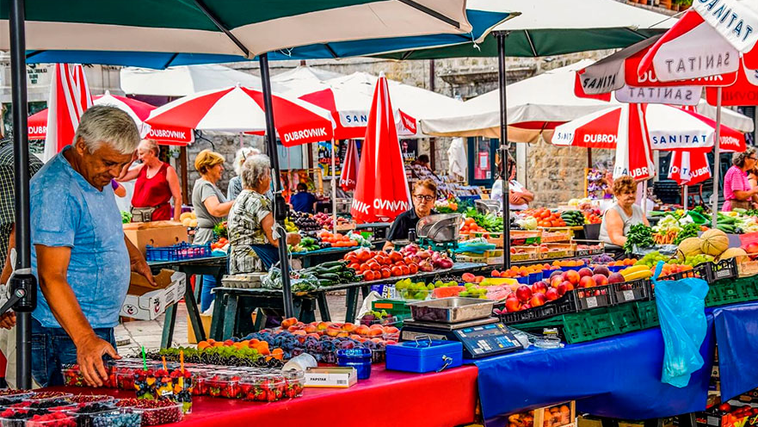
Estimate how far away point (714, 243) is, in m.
7.398
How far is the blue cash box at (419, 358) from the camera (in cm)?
489.8
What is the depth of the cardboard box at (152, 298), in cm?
564.5
